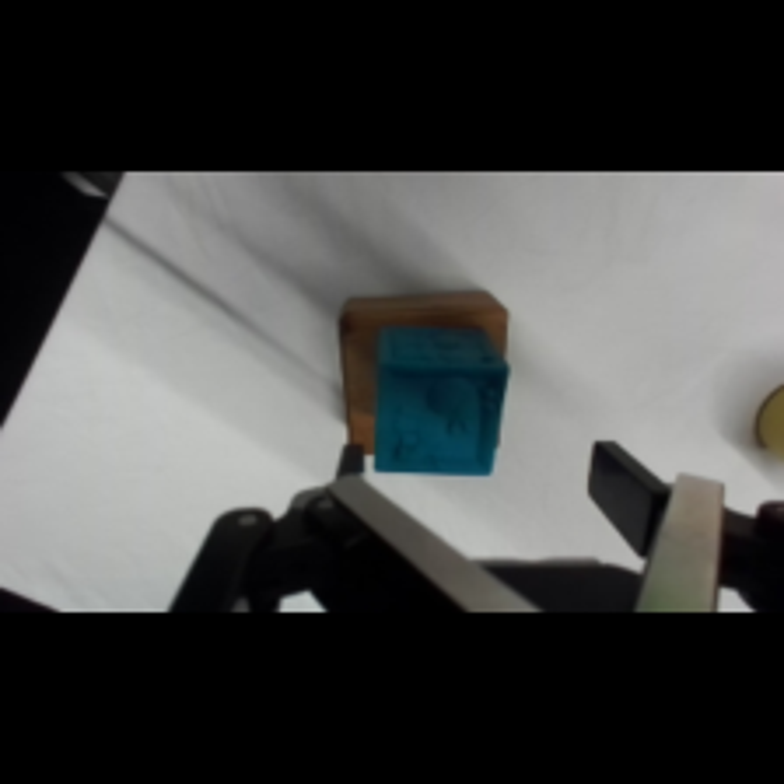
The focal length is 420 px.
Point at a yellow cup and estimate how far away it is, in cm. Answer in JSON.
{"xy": [764, 428], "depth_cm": 28.1}
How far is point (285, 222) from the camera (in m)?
0.232
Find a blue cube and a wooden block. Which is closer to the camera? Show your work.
Blue cube: at (442, 393), depth ~ 18.0 cm
Wooden block: at (362, 320), depth ~ 21.7 cm
Comparison: 18.0 < 21.7
Closer: blue cube
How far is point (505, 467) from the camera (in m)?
0.301
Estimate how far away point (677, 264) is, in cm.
24.3
